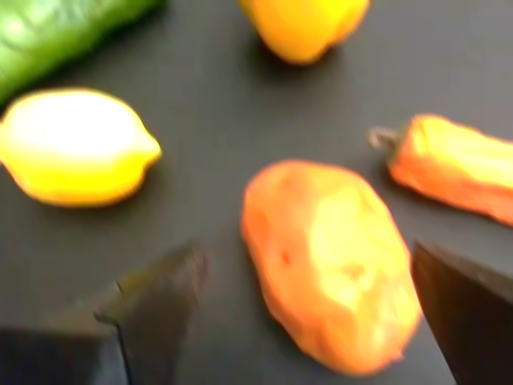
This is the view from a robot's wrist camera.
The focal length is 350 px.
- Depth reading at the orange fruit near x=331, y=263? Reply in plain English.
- Around 11.9 cm.
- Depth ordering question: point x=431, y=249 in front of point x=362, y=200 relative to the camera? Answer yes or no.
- Yes
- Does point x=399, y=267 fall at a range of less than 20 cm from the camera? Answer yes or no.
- Yes
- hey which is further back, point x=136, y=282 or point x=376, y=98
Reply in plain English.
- That's point x=376, y=98.
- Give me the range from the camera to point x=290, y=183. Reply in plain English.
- Its depth is about 14.0 cm.
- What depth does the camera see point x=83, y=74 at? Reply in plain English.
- Close to 22.8 cm.
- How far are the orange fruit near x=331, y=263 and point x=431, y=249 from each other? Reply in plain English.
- Just about 3.5 cm.
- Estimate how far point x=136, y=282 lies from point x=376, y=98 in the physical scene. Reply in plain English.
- approx 19.3 cm
